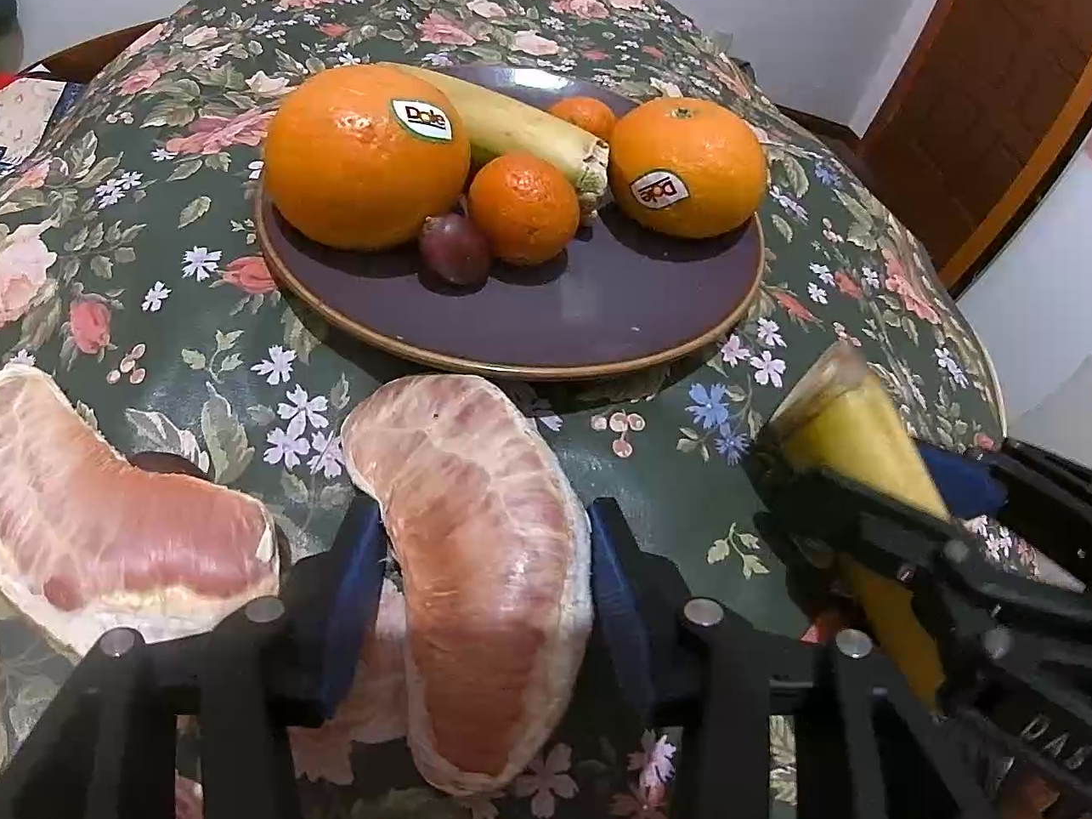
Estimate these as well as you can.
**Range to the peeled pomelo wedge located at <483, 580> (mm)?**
approx. 98 millimetres

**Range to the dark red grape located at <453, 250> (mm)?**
approx. 153 millimetres

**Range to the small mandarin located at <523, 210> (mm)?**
approx. 153 millimetres

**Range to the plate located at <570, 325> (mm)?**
approx. 160 millimetres

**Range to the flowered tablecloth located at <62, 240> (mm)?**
approx. 144 millimetres

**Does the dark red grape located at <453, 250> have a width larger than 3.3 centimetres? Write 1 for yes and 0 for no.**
0

